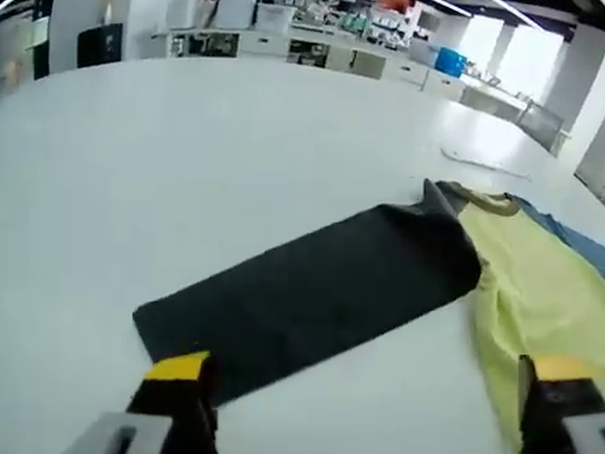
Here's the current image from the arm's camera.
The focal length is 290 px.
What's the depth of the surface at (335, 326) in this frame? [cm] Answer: 20.9 cm.
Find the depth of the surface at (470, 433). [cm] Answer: 14.2 cm.
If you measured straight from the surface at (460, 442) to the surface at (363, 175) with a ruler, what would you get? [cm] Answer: 33.3 cm.
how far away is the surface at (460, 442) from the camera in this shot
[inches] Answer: 5.4 in.
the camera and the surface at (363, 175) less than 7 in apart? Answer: No.
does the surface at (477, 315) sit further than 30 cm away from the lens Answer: No.
